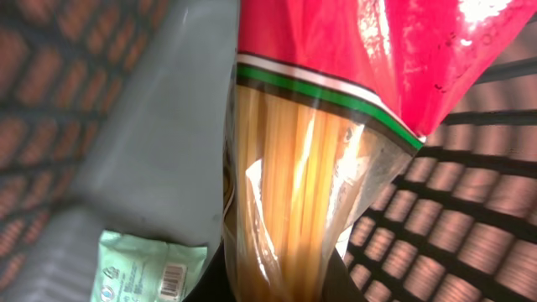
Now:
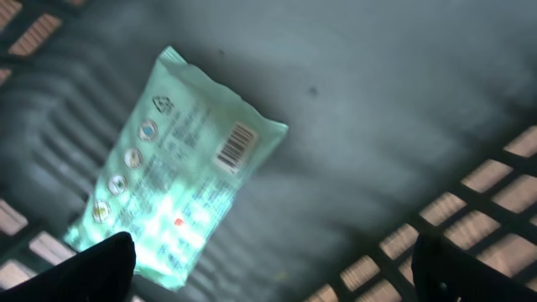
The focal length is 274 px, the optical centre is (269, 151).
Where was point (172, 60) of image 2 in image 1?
[108, 239]
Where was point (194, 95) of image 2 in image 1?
[131, 256]
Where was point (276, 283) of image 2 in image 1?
out of view
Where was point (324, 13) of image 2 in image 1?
[201, 170]
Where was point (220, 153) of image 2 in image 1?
[161, 290]
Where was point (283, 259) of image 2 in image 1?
out of view
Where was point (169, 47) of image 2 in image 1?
[105, 230]
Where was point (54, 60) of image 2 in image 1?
[30, 269]
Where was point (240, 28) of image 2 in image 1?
[148, 201]
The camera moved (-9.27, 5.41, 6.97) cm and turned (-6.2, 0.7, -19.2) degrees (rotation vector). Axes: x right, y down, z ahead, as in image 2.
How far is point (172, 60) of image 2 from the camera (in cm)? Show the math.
In image 1: (108, 239)
Lens distortion: small
Without the rotation = (108, 239) rotated by (6.2, -0.7, 19.2) degrees = (91, 151)
Shift in y = 151 - 60 = 91 px
Pixels from centre = 151 - 151 = 0 px
Depth = (focal length · move down - pixels from centre · move ahead) / shift = (274 · 5.41 - 0 · 6.97) / 91 = (1482.34 - 0) / 91 = 1482.34 / 91 = 16.3 cm
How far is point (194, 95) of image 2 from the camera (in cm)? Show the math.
In image 1: (131, 256)
Lens distortion: small
Without the rotation = (131, 256) rotated by (6.2, -0.7, 19.2) degrees = (109, 174)
Shift in x = 109 - 194 = -85 px
Pixels from centre = 109 - 269 = -160 px
Depth = (focal length · move right - pixels from centre · move ahead) / shift = (274 · (-9.27) - (-160) · 6.97) / (-85) = (-2539.98 - (-1115.2)) / (-85) = -1424.78 / (-85) = 16.8 cm
